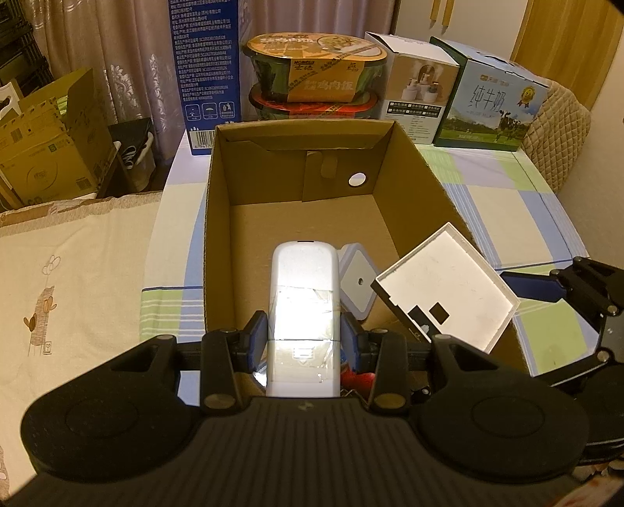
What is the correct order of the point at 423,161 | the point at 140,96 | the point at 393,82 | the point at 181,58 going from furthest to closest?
1. the point at 140,96
2. the point at 393,82
3. the point at 181,58
4. the point at 423,161

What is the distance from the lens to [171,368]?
7.8 cm

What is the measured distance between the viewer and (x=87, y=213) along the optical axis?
704 mm

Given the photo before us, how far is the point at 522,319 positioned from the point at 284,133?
1.303ft

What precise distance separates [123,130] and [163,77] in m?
0.351

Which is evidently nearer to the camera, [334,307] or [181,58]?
[334,307]

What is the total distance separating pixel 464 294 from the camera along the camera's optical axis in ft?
0.580

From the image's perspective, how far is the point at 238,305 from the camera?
306 millimetres

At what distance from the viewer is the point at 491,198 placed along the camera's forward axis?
1.461 ft

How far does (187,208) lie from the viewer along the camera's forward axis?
382 millimetres

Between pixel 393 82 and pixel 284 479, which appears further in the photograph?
pixel 393 82

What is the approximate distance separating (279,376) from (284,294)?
0.145 ft

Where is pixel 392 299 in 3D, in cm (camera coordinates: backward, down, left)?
(-16.7, 3.1, -5.2)

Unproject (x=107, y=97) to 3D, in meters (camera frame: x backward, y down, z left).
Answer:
(-1.144, -0.805, 1.068)

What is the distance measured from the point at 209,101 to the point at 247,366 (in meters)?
0.387

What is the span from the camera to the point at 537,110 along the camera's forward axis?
44.6 centimetres

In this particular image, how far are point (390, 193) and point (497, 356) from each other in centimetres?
23.9

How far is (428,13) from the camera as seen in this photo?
2.492 feet

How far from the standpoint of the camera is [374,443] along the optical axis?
0.153ft

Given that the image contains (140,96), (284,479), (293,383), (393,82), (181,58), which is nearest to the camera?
(284,479)

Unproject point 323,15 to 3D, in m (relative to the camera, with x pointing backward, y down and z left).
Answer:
(-1.003, -1.040, -0.082)

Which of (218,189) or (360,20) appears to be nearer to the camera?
(218,189)

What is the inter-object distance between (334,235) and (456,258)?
7.63 inches
